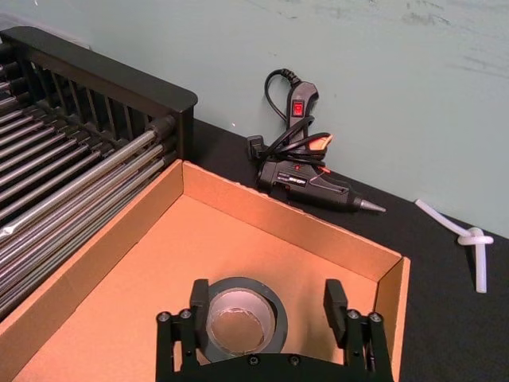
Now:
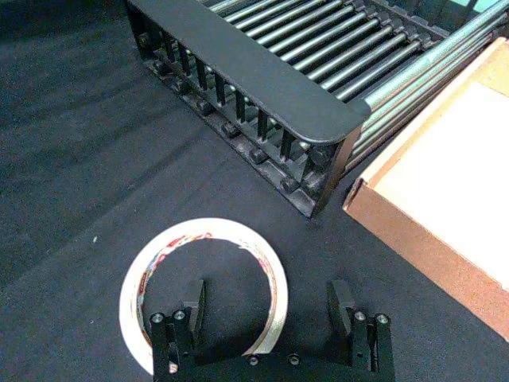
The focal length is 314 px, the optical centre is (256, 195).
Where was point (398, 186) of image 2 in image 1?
[59, 354]
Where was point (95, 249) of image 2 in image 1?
out of view
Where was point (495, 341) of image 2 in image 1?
out of view
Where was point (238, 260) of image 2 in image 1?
out of view
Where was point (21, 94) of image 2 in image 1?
out of view
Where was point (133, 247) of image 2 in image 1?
out of view
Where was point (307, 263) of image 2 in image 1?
out of view
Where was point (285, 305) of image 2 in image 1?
out of view
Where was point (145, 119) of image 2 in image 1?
out of view
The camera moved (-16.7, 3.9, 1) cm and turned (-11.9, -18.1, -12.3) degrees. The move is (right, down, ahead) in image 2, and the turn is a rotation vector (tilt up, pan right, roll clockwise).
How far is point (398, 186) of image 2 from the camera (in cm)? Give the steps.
In image 1: (59, 354)
Lens distortion: small
Without the rotation = (59, 354) rotated by (11.9, 18.1, 12.3) degrees = (168, 237)
Disparity in x = 168 − 398 = -230 px
Pixels from centre = 168 − 256 = -88 px
Depth = (focal length × move right − pixels from centre × move ahead) / disparity = (314 × (-16.7) − (-88) × 1) / (-230) = (-5243.8 − (-88)) / (-230) = -5155.8 / (-230) = 22.4 cm
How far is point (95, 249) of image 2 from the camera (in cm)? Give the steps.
In image 1: out of view, so can't triangulate
Depth ≈ 19.6 cm
